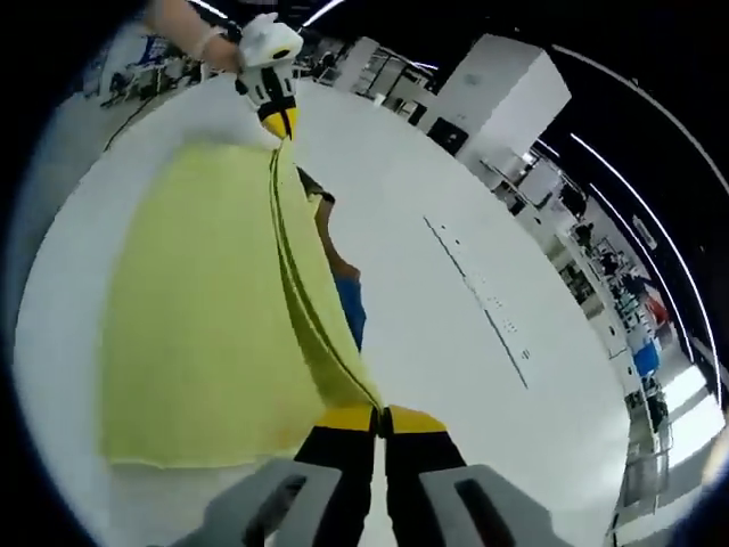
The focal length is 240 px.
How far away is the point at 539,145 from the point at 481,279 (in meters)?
6.272

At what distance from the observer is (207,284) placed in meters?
0.131

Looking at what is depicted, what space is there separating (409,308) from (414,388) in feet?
0.251

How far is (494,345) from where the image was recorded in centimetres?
24.9

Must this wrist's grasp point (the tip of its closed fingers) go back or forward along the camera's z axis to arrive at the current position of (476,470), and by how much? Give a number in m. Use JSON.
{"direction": "back", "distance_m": 0.074}

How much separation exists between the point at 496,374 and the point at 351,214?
0.241 meters

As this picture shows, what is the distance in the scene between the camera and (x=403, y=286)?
236mm

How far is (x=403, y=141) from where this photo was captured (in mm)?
681

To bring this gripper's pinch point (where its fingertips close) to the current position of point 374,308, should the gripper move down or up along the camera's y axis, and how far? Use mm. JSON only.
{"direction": "up", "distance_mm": 42}

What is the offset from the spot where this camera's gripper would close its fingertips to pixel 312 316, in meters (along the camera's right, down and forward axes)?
(-0.052, -0.040, 0.022)

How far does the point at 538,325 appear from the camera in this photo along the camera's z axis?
338 mm

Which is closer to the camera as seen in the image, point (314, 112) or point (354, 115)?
point (314, 112)

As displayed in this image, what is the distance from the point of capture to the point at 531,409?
8.31 inches

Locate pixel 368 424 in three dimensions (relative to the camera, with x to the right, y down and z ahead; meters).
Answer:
(-0.003, 0.052, 0.085)

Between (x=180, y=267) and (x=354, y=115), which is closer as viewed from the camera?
(x=180, y=267)

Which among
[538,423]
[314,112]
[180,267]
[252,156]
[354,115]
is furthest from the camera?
[354,115]

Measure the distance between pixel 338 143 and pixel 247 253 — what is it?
373 mm

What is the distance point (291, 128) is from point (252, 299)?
266mm

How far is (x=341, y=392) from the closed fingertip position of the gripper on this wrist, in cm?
3.3

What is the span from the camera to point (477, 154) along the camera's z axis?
2166 mm

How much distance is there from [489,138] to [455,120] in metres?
0.439

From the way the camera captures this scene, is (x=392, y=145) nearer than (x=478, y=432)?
No

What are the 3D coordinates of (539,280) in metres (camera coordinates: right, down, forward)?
(0.388, -0.026, 0.480)

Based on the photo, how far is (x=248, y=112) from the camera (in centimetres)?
35.9

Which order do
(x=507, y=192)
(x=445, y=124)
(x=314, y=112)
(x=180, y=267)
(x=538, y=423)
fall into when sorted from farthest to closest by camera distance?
(x=507, y=192) → (x=445, y=124) → (x=314, y=112) → (x=538, y=423) → (x=180, y=267)

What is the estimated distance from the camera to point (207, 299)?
0.126m

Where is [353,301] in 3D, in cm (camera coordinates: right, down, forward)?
(-1.8, 0.7, 18.2)
